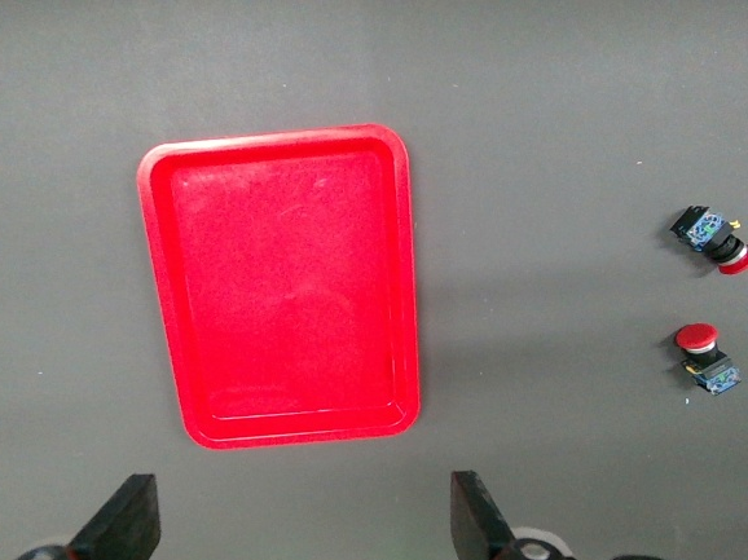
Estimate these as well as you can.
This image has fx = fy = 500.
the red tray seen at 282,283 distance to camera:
55 centimeters
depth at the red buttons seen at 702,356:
55 centimeters
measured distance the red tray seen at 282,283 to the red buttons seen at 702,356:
47 centimeters
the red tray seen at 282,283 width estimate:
27 centimeters
